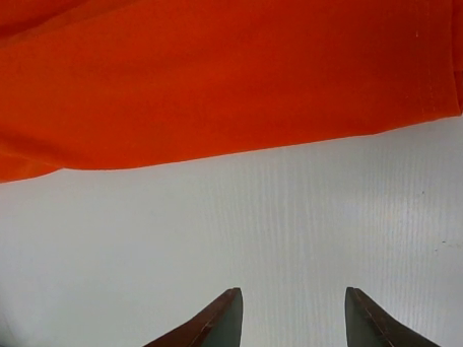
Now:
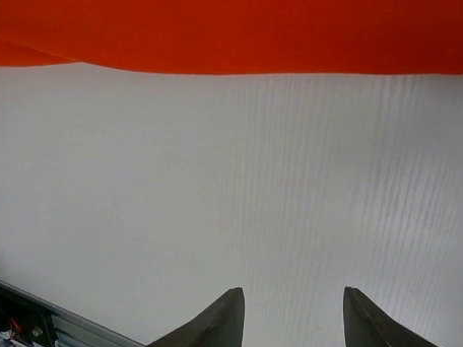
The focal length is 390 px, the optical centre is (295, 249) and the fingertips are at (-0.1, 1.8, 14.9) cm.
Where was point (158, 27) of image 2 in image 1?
[123, 135]
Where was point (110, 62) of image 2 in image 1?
[87, 165]
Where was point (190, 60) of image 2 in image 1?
[153, 156]
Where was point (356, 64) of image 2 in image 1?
[288, 139]
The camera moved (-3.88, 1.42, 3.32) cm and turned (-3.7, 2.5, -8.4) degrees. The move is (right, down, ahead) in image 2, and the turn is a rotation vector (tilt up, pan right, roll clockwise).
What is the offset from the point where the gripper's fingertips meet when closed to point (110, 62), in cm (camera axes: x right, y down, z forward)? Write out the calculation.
Match in image 1: (87, 165)
Lens distortion: small
Without the rotation = (87, 165) rotated by (3.7, -2.5, 8.4) degrees = (78, 104)
Parallax in y = 104 - 62 = 42 px
Pixels from centre = 104 - 249 = -145 px
Depth = (focal length · move down - pixels from centre · move ahead) / parallax = (390 · 1.42 - (-145) · 3.32) / 42 = (553.8 - (-481.4)) / 42 = 1035.2 / 42 = 24.6 cm
Right of the camera ≈ -11.9 cm
Down from the camera ≈ -12.0 cm
Offset = (right, down, depth) - fingertips = (-11.9, -12.0, 24.6) - (-0.1, 1.8, 14.9) = (-11.8, -13.8, 9.7) cm
Would closing now pinch that exact spot? no
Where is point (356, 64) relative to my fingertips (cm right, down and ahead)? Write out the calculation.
Match in image 1: (288, 139)
Lens distortion: small
Without the rotation = (288, 139) rotated by (3.7, -2.5, 8.4) degrees = (289, 110)
Parallax in x = 289 - 356 = -67 px
Pixels from centre = 289 - 295 = -6 px
Depth = (focal length · move right - pixels from centre · move ahead) / parallax = (390 · (-3.88) - (-6) · 3.32) / (-67) = (-1513.2 - (-19.92)) / (-67) = -1493.28 / (-67) = 22.3 cm
Right of the camera ≈ 3.5 cm
Down from the camera ≈ -10.7 cm
Offset = (right, down, depth) - fingertips = (3.5, -10.7, 22.3) - (-0.1, 1.8, 14.9) = (3.6, -12.5, 7.4) cm
Would closing now pinch that exact spot? no
